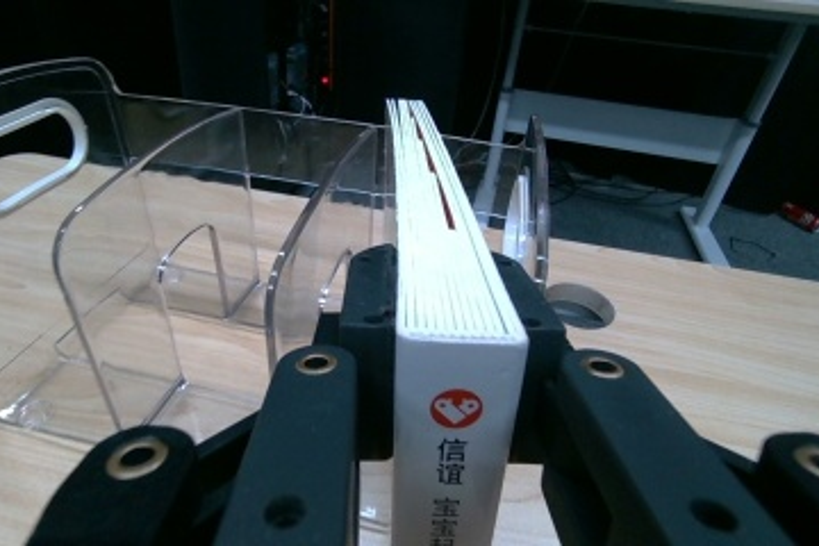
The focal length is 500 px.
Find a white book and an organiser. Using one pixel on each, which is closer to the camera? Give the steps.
White book: pixel (460, 333), depth ≈ 7.1 cm
Organiser: pixel (142, 226), depth ≈ 21.3 cm
Comparison: 7.1 < 21.3
Answer: white book
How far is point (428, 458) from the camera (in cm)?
7.9
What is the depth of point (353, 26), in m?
1.465
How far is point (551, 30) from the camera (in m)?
1.573
